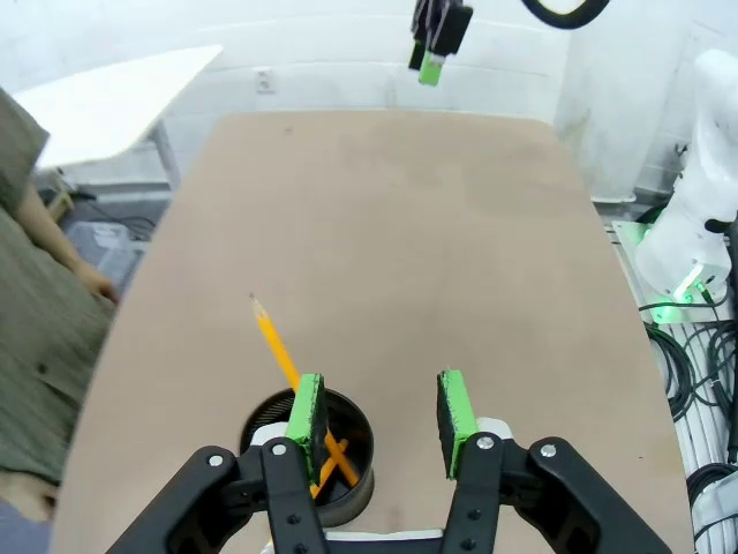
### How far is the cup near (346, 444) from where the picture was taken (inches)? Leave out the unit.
11.0

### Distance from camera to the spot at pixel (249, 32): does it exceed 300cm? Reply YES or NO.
NO

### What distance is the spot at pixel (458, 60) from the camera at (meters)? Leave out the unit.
1.408

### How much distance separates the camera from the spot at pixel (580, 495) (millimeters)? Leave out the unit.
77

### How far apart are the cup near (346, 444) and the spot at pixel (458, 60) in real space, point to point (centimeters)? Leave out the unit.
151.7

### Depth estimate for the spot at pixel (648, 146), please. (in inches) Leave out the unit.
58.8

